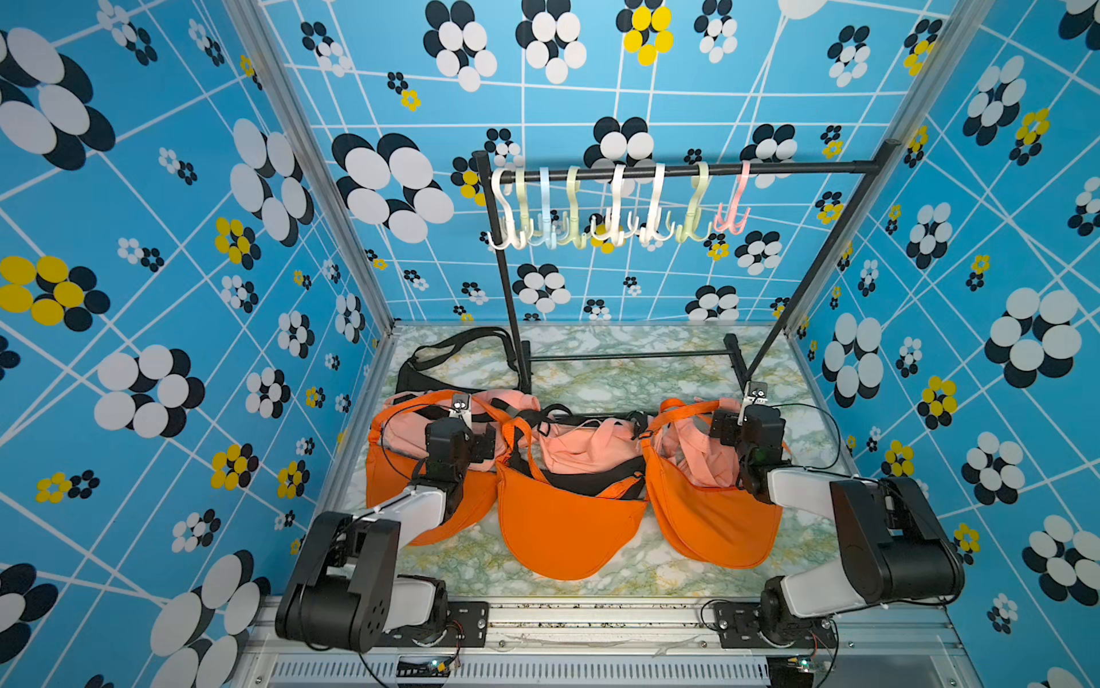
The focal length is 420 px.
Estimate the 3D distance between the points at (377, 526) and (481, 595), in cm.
41.3
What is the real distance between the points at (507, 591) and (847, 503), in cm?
59.5
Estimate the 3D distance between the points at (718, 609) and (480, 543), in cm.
46.2
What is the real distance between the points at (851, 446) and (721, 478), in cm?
37.0
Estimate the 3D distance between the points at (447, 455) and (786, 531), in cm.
69.4
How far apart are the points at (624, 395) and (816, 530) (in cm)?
49.2
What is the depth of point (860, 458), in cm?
98.9
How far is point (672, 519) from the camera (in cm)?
77.9
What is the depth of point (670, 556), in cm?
83.0
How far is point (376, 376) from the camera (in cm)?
115.1
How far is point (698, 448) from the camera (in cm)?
88.6
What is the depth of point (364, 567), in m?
0.441
